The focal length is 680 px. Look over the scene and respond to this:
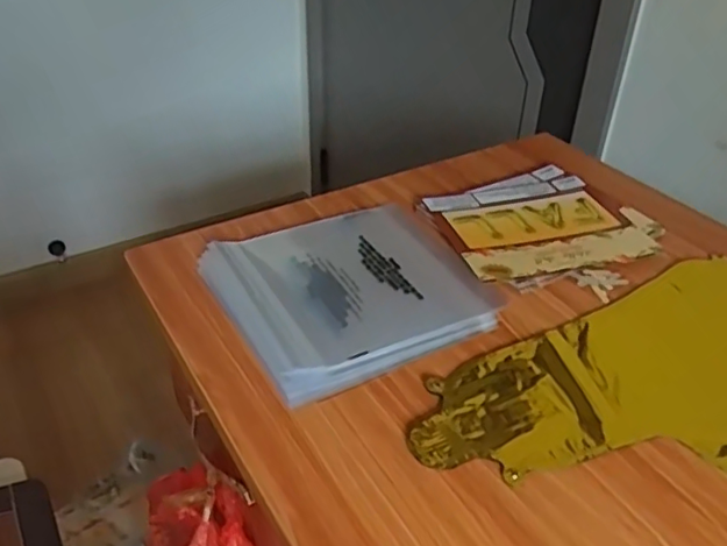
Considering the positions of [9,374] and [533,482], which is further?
[9,374]

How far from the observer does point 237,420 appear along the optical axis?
1.608 ft

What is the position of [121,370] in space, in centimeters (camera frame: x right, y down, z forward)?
(-67.6, 27.3, 187.0)

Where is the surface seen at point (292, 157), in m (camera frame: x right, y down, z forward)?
(-0.210, -0.339, 2.011)

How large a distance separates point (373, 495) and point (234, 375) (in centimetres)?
14.7

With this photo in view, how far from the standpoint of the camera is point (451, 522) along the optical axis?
0.419 metres

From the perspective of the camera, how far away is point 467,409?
494mm

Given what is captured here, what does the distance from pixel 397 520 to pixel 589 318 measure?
0.868 ft

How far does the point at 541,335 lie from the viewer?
0.566m

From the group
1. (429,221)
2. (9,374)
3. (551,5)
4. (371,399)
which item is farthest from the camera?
(9,374)

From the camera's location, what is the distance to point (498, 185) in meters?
0.756

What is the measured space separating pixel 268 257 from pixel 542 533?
347mm

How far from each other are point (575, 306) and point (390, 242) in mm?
183

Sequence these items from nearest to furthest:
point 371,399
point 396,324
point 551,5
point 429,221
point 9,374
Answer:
point 371,399 → point 396,324 → point 429,221 → point 551,5 → point 9,374

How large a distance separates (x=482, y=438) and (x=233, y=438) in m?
0.176

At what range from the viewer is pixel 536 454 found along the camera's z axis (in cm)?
46.3

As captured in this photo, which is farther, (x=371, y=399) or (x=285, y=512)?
(x=371, y=399)

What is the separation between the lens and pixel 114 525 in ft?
3.740

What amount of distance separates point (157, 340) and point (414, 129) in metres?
0.898

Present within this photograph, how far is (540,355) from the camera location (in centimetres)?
54.8

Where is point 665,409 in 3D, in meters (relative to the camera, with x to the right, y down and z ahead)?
(0.226, 0.102, 0.509)

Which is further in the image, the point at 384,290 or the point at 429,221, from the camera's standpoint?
the point at 429,221

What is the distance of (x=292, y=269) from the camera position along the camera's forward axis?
62.6 centimetres
